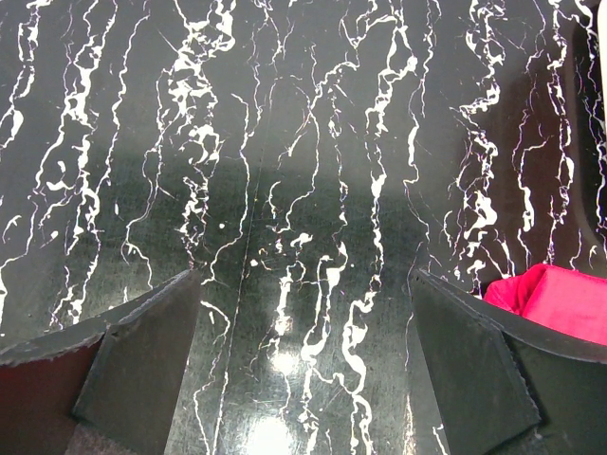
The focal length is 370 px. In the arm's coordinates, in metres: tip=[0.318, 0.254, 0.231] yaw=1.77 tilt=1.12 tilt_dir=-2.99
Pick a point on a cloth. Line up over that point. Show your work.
Cloth: pixel (565, 300)
Going straight down, the gripper lands at: (282, 306)
Offset right in the picture: about 0.280 m
Offset up in the picture: about 0.002 m
Picture right, in the arm's axes = (cos(yaw), sin(yaw)) = (cos(1.77), sin(1.77)) = (-0.198, 0.980)
Picture up, in the arm's axes = (-sin(yaw), cos(yaw)) = (-0.980, -0.198)
Move = offset right * picture right + offset up * picture up = 0.280 * (-0.198, 0.980) + 0.002 * (-0.980, -0.198) = (-0.057, 0.274) m
New position = tip + move = (0.318, 0.254) + (-0.057, 0.274) = (0.261, 0.528) m
Length of the move = sqrt((-0.057)^2 + 0.274^2) = 0.280 m
Lined up before the move (within 0.02 m)? 0.280 >= 0.02, so no
